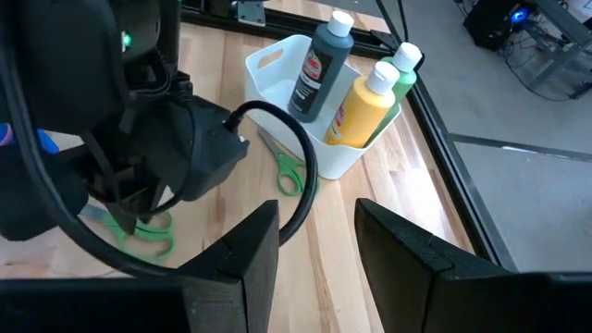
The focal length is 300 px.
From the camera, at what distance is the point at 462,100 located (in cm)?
239.2

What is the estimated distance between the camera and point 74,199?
0.544 feet

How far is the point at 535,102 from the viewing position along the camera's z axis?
9.040ft

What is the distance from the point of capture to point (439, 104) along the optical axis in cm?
226.6

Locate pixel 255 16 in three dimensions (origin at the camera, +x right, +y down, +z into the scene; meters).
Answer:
(-0.071, -0.276, 0.553)

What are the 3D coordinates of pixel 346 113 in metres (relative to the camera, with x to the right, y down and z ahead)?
(0.057, -0.058, 0.332)

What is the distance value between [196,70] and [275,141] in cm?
17.3

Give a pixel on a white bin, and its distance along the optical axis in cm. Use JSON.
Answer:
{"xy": [344, 158], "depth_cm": 37.3}

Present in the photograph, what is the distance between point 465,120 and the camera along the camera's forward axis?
7.318 ft

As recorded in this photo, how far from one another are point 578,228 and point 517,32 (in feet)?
7.31

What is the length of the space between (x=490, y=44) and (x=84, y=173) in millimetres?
3818

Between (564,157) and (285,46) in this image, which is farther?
(564,157)

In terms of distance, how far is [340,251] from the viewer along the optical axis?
360 mm

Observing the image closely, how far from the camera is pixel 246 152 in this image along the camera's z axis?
21.5 centimetres

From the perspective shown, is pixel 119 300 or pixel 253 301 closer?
pixel 119 300

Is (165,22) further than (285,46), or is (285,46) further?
(285,46)

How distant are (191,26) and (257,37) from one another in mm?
117

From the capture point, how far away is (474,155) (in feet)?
6.67
